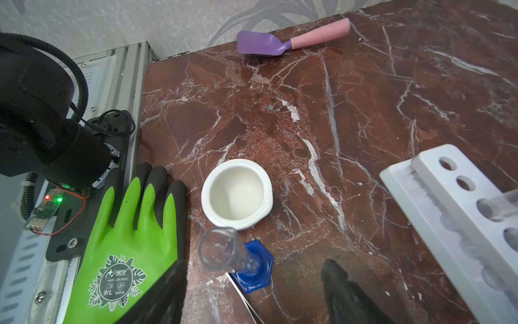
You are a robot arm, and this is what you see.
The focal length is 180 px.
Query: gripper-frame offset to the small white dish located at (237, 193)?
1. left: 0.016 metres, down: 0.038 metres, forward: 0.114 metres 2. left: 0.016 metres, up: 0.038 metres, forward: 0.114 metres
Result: 1.
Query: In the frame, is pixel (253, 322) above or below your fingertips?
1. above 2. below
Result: 2.
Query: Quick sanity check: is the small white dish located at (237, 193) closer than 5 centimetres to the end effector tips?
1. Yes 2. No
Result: 2.
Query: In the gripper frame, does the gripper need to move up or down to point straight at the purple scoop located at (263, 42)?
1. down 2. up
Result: 2.
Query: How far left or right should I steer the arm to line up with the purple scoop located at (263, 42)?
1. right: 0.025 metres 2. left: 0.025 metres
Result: 1.
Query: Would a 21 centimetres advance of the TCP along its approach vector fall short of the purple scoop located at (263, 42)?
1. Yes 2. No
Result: 1.
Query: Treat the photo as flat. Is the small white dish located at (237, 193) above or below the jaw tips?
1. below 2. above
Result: 2.
